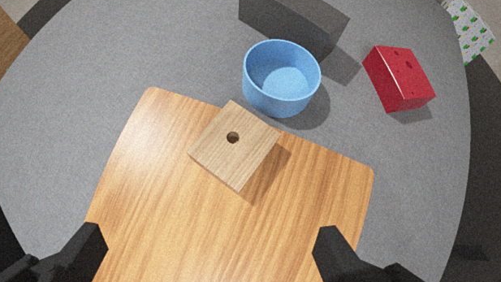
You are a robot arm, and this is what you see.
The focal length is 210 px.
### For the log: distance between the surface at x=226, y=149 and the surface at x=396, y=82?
276 mm

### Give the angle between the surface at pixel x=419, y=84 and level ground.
0°

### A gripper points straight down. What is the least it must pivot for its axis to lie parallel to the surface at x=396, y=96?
0°

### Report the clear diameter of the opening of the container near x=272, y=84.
96 mm

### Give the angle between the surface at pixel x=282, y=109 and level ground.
90°

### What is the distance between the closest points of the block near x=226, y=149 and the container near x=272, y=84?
24 mm

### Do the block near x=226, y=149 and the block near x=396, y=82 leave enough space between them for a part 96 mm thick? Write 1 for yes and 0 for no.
1

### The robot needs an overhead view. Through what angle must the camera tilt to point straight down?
20°

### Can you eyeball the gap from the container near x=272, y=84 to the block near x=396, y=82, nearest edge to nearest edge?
129 mm

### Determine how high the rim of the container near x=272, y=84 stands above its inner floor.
43 mm

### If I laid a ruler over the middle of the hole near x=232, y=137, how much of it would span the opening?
14 mm

